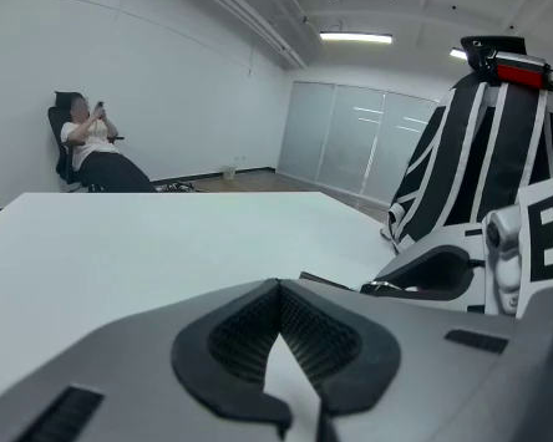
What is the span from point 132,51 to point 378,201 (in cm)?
493.2

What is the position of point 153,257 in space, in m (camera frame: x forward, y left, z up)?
(0.240, 0.172, -0.055)

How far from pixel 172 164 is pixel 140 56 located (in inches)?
60.28

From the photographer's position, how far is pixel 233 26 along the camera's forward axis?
210.2 cm

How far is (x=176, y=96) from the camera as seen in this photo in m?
2.040

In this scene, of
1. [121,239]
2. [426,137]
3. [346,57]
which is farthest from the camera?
[346,57]

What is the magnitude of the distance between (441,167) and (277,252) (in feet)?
1.031

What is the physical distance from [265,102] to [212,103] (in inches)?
60.05

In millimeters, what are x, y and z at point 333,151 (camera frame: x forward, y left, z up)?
(4009, -1312, 1582)

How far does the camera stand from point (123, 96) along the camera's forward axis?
1494 mm

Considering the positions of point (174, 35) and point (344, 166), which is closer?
point (174, 35)

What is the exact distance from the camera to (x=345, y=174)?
4059 millimetres

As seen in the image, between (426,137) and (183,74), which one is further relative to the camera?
(183,74)

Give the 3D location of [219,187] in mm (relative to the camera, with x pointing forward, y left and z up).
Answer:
(2976, 934, 539)

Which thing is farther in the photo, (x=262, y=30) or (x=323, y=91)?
(x=323, y=91)

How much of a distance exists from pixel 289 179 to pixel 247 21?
3.351 metres

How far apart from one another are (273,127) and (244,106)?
3.830 feet

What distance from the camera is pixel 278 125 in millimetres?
4348

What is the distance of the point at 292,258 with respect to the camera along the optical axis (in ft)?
1.027

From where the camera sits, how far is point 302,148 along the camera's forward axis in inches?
171.56

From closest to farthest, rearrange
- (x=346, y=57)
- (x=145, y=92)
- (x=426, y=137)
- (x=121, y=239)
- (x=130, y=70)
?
(x=121, y=239) → (x=426, y=137) → (x=130, y=70) → (x=145, y=92) → (x=346, y=57)

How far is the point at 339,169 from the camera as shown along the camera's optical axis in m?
4.088

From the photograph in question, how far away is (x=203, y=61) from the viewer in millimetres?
2076
